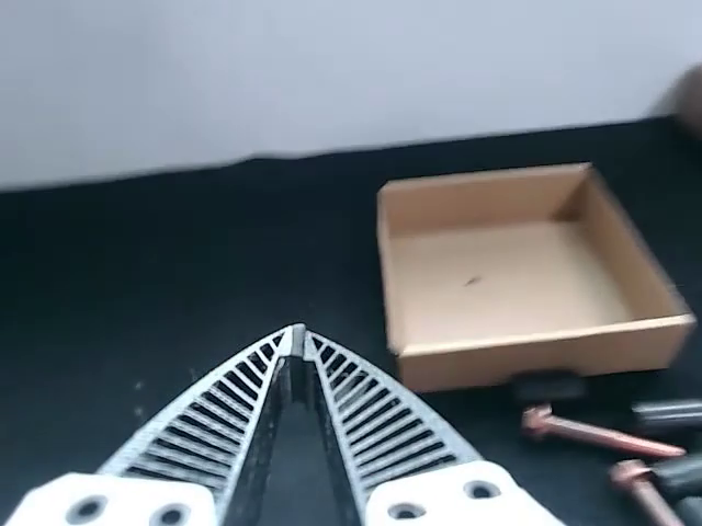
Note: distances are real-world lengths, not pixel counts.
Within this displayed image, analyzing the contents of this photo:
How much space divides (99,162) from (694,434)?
1.629 ft

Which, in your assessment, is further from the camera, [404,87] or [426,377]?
[404,87]

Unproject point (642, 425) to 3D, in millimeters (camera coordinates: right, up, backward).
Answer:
(158, -90, -262)

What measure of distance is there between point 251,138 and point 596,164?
1.033ft

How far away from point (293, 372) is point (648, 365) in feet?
0.833

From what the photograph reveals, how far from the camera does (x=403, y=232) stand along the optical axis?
0.376 metres

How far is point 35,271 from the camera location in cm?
37.9

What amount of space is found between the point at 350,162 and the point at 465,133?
0.114 m

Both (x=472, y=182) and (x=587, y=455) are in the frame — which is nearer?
(x=587, y=455)

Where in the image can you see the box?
[516,186]

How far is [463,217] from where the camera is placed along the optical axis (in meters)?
0.372

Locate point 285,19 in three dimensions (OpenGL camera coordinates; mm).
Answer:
(-44, 191, -406)

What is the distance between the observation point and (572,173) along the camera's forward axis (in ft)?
1.162

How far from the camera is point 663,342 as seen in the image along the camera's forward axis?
26.6cm

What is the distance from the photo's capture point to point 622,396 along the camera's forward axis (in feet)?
0.901

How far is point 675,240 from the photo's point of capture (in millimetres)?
370

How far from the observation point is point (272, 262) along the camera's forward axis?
374 mm
